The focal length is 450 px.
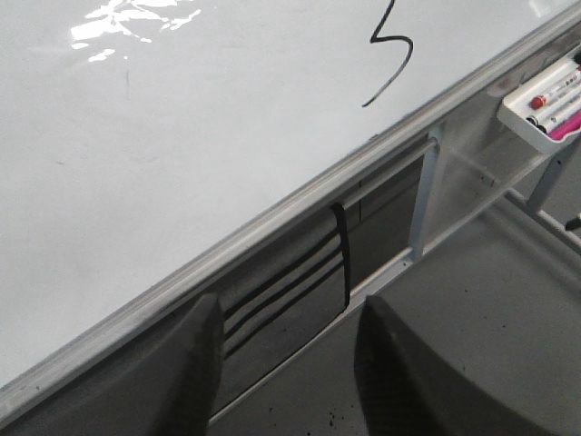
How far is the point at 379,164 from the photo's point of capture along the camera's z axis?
1.237 ft

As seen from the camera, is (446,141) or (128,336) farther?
(446,141)

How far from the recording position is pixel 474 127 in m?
0.545

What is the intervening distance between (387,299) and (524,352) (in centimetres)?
32.5

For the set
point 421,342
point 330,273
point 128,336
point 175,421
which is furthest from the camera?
point 330,273

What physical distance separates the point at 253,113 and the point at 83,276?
0.514ft

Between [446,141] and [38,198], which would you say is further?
[446,141]

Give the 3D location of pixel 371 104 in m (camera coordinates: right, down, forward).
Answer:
(0.064, -0.075, 0.355)

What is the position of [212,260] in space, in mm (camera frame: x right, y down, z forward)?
(-57, 44, 328)

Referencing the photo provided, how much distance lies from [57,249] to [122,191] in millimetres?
52

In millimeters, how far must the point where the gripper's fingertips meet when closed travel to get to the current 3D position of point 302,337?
544

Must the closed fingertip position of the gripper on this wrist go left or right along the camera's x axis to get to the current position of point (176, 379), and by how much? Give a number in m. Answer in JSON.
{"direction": "left", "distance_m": 0.018}

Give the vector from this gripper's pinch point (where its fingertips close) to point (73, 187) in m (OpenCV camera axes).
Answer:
(-0.132, -0.040, 0.158)

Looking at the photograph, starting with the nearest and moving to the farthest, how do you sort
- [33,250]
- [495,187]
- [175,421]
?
1. [175,421]
2. [33,250]
3. [495,187]

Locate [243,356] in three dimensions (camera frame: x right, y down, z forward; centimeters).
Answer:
(-5.7, 19.0, 54.5)

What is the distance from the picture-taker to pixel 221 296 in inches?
17.03

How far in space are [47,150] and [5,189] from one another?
32mm

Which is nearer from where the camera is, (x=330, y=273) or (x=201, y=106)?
(x=201, y=106)

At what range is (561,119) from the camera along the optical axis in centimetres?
53.6

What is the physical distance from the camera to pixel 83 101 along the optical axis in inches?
10.36

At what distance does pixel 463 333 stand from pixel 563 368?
215mm

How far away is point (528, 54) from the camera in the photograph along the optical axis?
0.407 meters

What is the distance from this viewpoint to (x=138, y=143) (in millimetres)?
284

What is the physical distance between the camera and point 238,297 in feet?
1.470

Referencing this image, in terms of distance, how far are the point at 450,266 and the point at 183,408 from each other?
1198mm

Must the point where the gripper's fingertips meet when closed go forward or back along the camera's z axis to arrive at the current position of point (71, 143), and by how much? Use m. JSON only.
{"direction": "forward", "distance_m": 0.150}

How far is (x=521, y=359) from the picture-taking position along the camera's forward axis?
1032 mm
